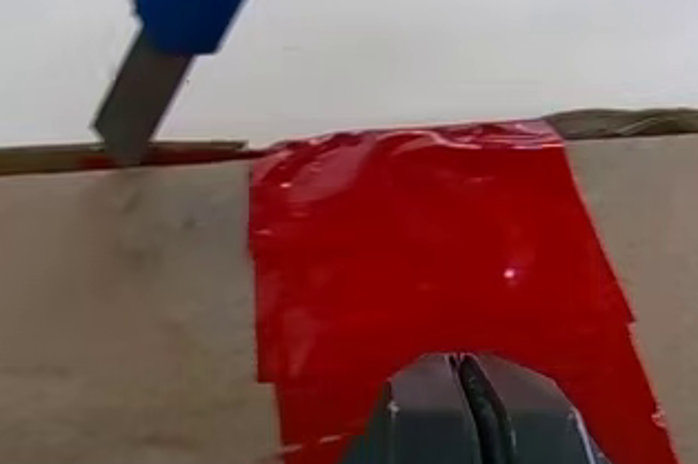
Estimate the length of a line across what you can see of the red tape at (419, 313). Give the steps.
True size ≈ 4.8 cm
Opposite edges: (256, 327), (624, 296)
Size in the image = √((624 - 256)² + (327 - 296)²) = 369 px
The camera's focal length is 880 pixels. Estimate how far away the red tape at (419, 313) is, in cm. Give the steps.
Distance = focal length · true size / size in the image = 880 · 4.8 / 369 = 11.4 cm
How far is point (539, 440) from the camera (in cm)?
7.3
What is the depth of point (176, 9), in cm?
12.1
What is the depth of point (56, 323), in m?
0.111
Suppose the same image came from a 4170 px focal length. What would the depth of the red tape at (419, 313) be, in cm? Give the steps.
Distance = focal length · true size / size in the image = 4170 · 4.8 / 369 = 54.2 cm
